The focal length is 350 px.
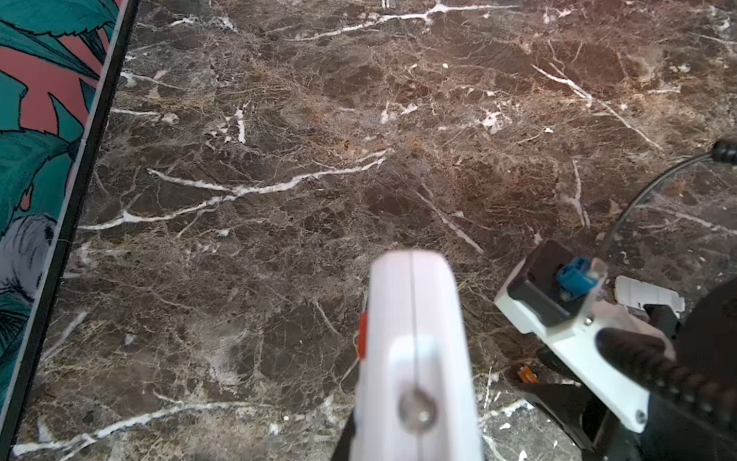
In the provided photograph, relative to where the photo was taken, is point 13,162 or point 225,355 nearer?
point 225,355

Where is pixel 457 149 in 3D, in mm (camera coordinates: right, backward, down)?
(95, -356, -81)

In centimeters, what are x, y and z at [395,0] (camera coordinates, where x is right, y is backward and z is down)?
(3.5, -42.3, -26.9)

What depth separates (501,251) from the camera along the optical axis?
320mm

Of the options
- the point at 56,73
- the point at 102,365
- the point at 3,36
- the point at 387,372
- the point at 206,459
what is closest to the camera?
the point at 387,372

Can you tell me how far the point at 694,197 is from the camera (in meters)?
0.329

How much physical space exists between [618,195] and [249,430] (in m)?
0.396

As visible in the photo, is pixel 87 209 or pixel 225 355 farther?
pixel 87 209

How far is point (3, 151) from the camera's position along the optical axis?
342 millimetres

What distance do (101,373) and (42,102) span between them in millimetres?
263

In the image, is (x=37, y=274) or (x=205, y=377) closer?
(x=205, y=377)

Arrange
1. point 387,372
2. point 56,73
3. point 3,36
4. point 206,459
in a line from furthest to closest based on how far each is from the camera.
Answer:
point 56,73 > point 3,36 > point 206,459 > point 387,372

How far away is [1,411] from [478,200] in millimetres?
421

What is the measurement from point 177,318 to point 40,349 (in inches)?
4.19

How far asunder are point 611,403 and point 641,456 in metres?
0.033

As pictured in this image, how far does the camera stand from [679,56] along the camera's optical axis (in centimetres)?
38.7

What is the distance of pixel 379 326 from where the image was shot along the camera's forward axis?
2.83 inches

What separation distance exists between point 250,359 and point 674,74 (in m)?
0.550

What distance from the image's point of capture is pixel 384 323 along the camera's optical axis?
72mm

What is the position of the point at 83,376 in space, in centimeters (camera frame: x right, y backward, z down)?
(-22.2, -30.4, 10.7)

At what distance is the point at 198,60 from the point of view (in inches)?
15.77

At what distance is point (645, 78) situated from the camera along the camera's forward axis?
378 mm

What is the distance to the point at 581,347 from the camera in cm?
16.4
